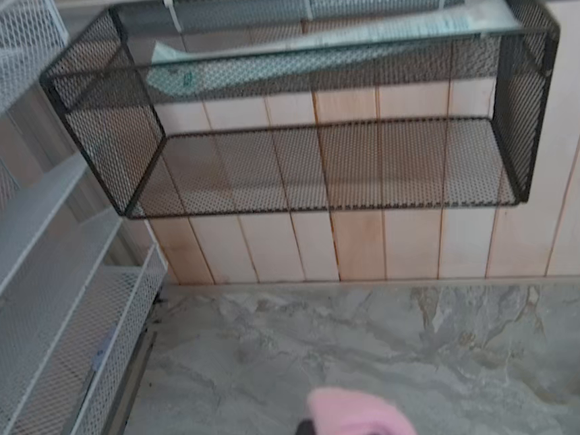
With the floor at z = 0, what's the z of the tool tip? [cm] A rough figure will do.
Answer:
41 centimetres
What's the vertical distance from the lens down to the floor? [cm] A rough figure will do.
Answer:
51 centimetres
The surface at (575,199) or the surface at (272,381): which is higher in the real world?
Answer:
the surface at (575,199)
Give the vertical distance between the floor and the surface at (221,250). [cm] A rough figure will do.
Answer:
5 centimetres
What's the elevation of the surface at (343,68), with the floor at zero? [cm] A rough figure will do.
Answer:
36 centimetres
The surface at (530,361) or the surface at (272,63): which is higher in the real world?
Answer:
the surface at (272,63)
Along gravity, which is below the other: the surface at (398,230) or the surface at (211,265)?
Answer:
the surface at (211,265)
